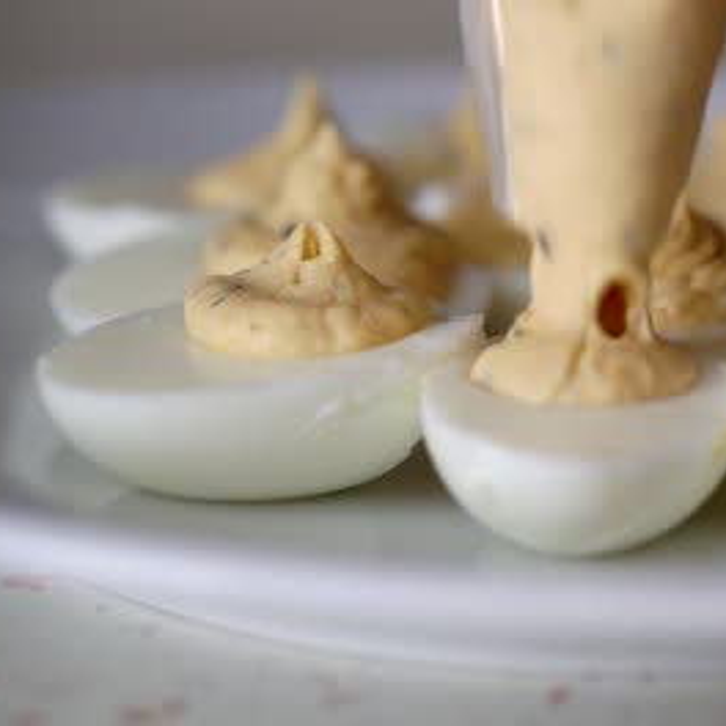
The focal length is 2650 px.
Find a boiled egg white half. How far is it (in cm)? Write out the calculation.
Position in the image: (240, 411)
Opposite edges: (48, 405), (471, 356)
Size in the image = √((471 − 48)² + (405 − 356)²) = 426 px
Real size ≈ 5.2 cm
Distance from the camera = focal length × real size ÷ size in the image = 2650 × 5.2 ÷ 426 = 32.3 cm
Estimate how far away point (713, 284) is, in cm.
36.1
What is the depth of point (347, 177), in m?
0.397
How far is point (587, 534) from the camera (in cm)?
30.7
